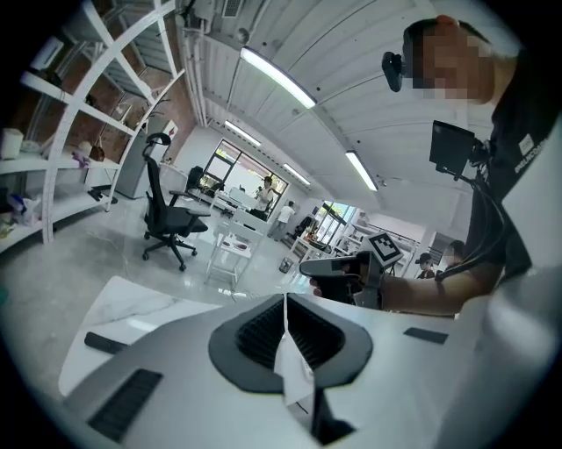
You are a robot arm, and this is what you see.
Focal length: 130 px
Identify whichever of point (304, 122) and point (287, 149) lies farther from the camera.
point (287, 149)
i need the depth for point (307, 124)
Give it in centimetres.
221 centimeters
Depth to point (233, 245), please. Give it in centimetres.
135 centimeters
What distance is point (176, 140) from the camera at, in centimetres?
287 centimeters
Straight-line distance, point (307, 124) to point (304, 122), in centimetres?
8 centimeters
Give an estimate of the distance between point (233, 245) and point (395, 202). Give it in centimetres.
366 centimeters
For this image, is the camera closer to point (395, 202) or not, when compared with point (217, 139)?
yes
